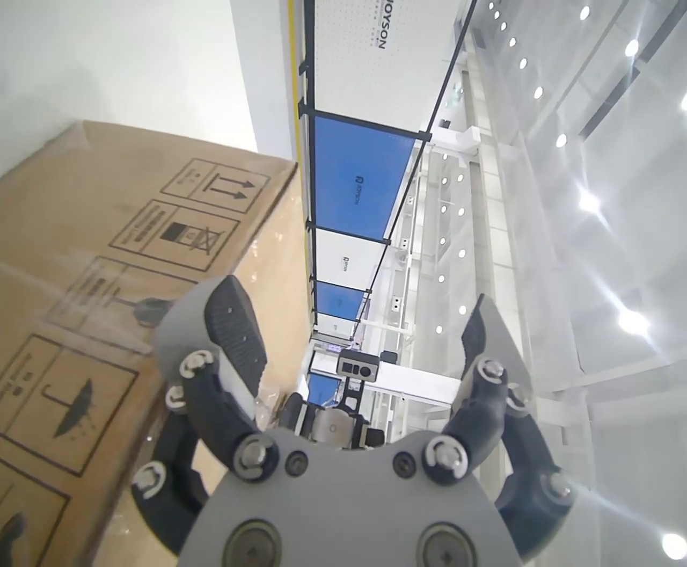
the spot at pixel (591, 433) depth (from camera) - 3.38 m
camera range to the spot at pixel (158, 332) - 0.08 m
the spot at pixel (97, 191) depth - 0.13 m
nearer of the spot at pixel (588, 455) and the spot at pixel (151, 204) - the spot at pixel (151, 204)
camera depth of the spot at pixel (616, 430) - 3.04 m
